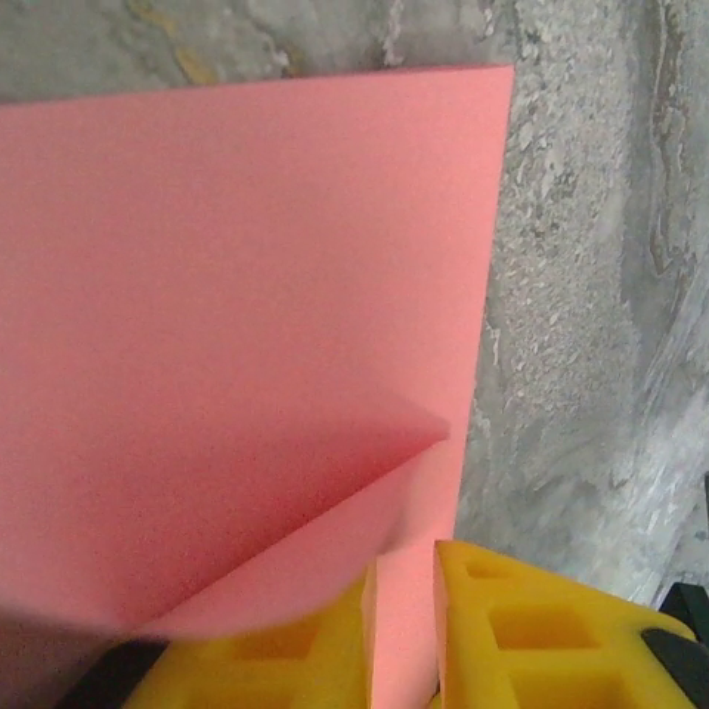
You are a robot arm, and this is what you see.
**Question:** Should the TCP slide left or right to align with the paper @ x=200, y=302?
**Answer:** Left

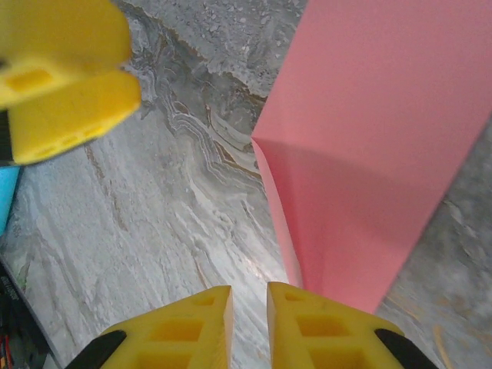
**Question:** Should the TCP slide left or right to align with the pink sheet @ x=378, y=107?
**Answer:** Right

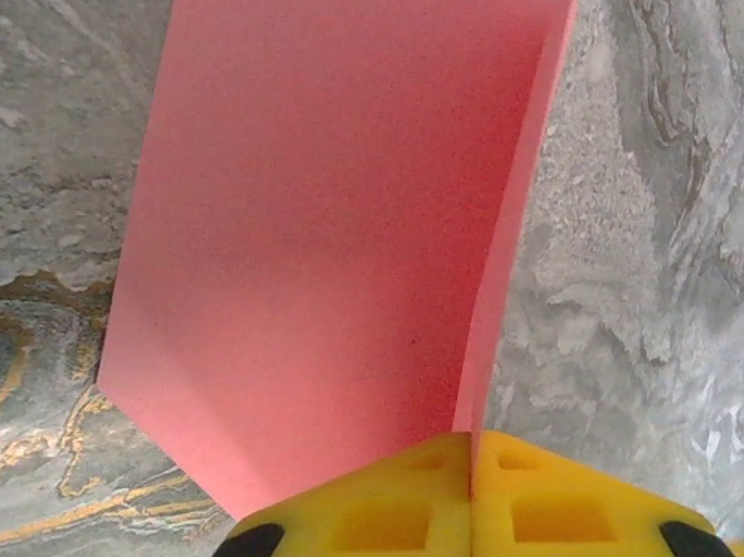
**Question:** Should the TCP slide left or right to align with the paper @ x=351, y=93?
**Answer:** Left

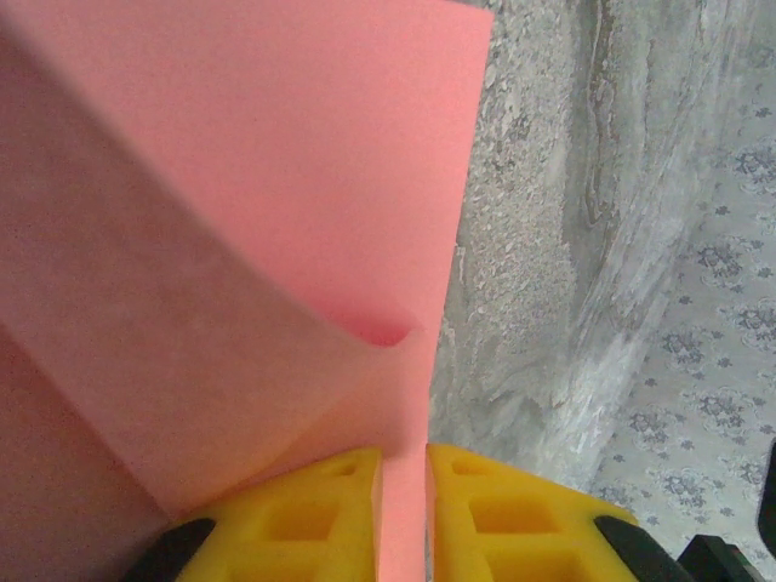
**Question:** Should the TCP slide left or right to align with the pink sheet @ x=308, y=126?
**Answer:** Left

